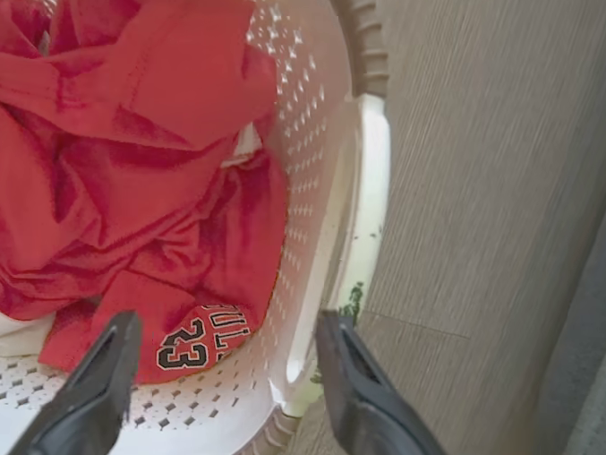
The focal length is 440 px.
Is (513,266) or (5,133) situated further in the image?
(513,266)

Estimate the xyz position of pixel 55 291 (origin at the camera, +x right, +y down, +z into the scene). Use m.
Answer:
(-0.131, 0.034, 0.216)

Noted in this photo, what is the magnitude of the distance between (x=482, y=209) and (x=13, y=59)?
0.949 feet

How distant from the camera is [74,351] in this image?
221 millimetres

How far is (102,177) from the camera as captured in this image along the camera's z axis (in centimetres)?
21.0

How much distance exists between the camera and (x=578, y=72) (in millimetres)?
319

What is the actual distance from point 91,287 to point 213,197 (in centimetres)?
8.2

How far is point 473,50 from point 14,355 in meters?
0.339

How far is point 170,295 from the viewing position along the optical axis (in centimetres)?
23.2

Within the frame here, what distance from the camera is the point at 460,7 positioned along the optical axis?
1.023 ft

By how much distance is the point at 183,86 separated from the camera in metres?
0.181

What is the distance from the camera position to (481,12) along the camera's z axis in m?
0.313

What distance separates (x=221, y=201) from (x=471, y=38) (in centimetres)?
19.8

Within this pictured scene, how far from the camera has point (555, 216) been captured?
12.69 inches

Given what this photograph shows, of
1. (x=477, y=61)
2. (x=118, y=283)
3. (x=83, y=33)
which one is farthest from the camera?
(x=477, y=61)

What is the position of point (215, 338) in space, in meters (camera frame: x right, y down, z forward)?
(-0.048, 0.061, 0.235)

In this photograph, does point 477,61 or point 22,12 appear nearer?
point 22,12

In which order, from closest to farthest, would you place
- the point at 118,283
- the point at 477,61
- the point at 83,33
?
the point at 83,33 → the point at 118,283 → the point at 477,61

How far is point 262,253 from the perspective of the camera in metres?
0.240

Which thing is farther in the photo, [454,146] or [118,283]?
[454,146]

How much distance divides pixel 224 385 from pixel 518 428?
0.224 metres

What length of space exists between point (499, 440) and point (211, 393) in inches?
8.69

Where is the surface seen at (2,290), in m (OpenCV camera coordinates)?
(-0.159, 0.033, 0.211)
